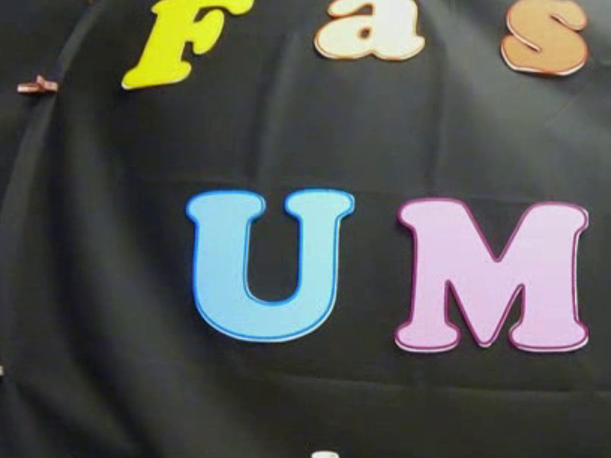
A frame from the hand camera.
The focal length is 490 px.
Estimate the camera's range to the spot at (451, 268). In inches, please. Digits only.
32.8
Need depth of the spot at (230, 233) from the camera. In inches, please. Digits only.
36.6
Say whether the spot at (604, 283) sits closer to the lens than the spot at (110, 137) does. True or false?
True
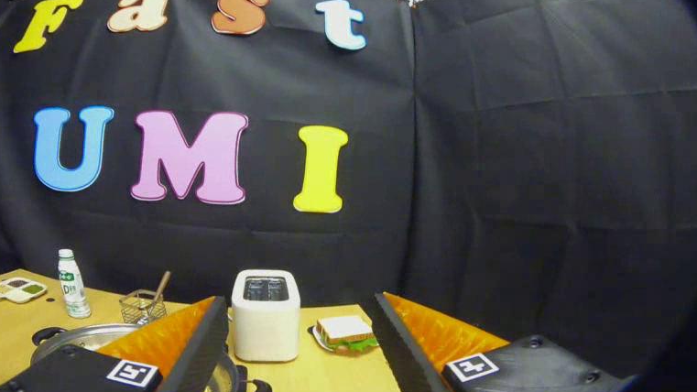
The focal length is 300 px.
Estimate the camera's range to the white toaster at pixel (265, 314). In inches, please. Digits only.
19.0
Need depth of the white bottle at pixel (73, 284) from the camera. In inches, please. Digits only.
17.2
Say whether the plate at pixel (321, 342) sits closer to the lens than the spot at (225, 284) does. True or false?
True
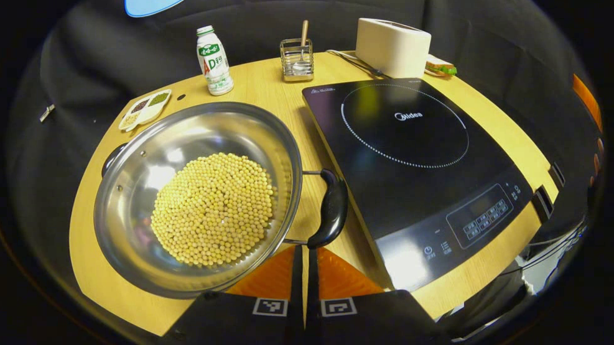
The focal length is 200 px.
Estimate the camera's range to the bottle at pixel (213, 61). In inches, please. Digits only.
13.4
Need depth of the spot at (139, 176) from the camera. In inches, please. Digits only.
8.9
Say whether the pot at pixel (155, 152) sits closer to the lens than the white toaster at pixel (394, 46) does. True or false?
True
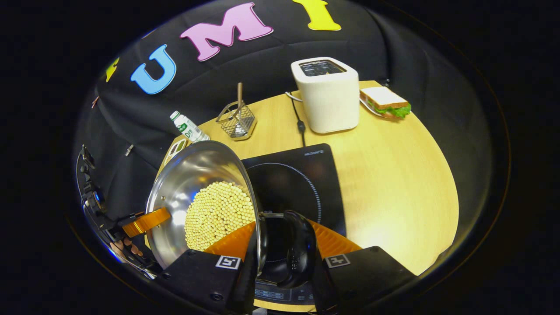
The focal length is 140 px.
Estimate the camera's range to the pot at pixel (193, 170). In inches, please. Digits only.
8.7
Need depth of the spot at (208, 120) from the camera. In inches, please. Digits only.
29.2
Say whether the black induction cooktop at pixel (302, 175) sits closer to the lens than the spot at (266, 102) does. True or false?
True
